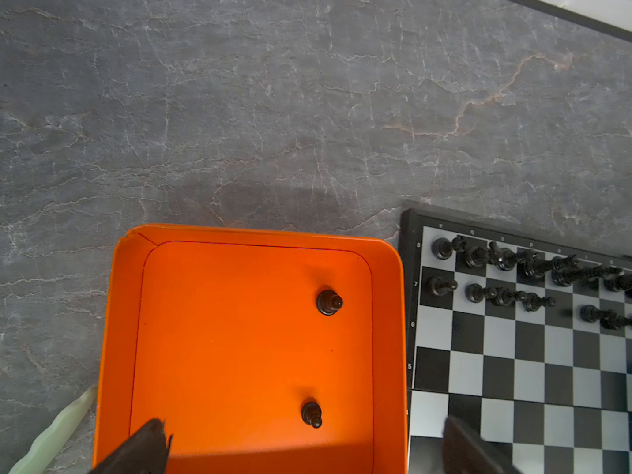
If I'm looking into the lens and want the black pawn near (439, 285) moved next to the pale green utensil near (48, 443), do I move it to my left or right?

right

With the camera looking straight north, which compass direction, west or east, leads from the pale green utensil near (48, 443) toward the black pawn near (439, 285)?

east

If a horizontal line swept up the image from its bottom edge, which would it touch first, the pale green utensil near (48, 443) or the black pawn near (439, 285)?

the pale green utensil

